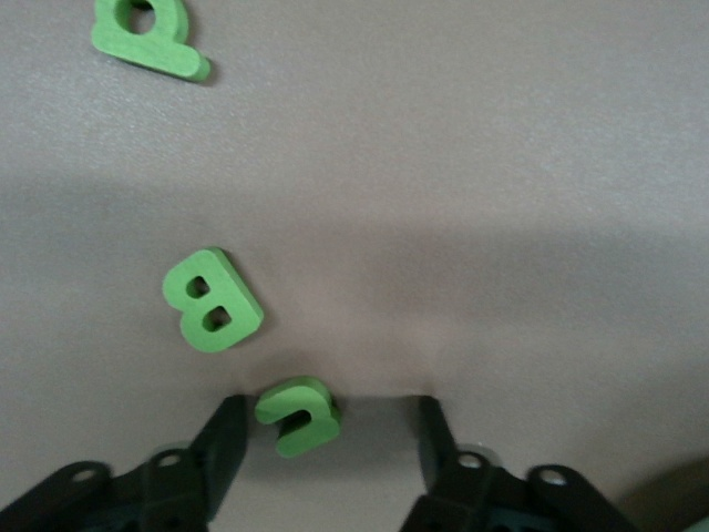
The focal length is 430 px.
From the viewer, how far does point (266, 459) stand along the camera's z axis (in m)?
0.157

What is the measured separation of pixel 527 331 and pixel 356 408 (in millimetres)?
66

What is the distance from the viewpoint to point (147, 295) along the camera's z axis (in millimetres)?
146

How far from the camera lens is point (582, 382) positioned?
0.492ft

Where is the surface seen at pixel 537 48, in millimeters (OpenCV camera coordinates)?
(55, -68, 130)

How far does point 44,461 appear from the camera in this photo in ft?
0.519

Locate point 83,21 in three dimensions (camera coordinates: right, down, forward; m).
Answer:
(-0.084, -0.076, 0.130)

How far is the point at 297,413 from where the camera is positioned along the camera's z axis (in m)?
0.152

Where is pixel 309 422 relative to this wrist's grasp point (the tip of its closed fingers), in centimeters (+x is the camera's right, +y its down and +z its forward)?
(-0.6, -1.1, -1.9)

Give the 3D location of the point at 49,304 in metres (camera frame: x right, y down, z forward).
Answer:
(-0.106, 0.012, 0.147)

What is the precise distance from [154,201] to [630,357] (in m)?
0.170

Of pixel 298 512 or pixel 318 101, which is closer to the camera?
pixel 318 101

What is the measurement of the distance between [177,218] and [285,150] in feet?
0.138

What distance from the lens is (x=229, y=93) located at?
0.133m

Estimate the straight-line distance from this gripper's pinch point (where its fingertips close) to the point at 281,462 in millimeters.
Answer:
21

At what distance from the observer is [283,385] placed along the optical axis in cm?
14.9

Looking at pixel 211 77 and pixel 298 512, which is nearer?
pixel 211 77

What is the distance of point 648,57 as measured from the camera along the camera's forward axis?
13.0 cm

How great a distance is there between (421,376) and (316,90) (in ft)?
0.331

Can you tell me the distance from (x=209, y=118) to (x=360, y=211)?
0.183ft

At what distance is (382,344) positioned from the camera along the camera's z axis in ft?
0.486

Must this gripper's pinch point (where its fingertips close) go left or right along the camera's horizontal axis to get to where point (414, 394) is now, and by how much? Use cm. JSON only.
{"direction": "right", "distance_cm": 3.0}

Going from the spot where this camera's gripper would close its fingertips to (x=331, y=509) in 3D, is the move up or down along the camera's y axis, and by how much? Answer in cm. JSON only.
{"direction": "down", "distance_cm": 2.8}

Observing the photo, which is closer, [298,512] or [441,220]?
[441,220]

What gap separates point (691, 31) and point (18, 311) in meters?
0.235
